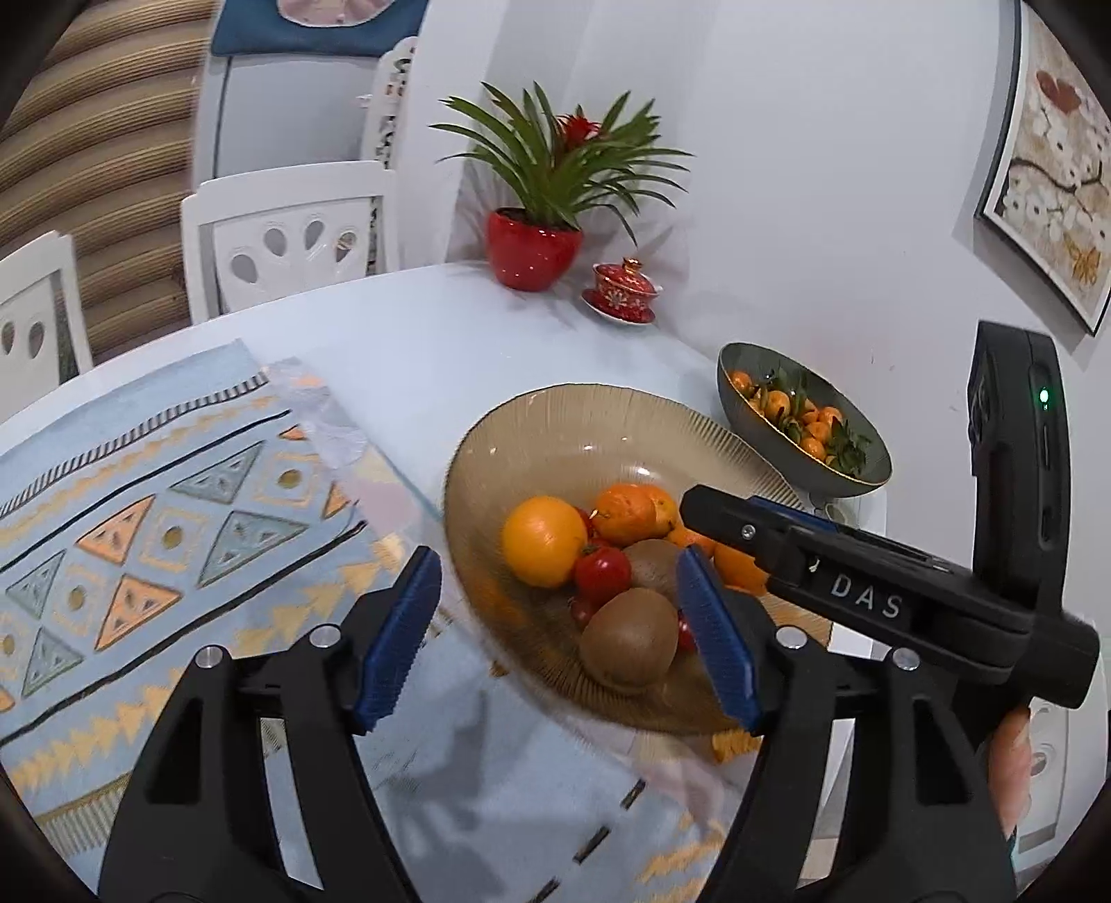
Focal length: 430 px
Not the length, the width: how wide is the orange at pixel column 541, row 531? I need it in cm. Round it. Roughly 5 cm.
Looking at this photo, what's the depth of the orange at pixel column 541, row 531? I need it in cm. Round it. 25 cm.
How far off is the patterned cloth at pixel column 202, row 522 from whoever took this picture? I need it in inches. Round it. 8 in or so.
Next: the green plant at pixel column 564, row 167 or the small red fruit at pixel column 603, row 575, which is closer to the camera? The small red fruit is nearer.
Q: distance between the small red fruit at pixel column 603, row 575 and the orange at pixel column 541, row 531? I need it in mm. Estimated: 44 mm.
